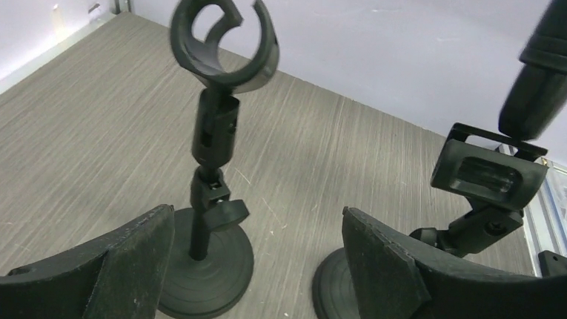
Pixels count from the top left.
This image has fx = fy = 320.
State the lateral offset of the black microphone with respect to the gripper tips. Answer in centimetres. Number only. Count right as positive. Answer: 13.3
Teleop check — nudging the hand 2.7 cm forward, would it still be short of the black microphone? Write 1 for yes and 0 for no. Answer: 1
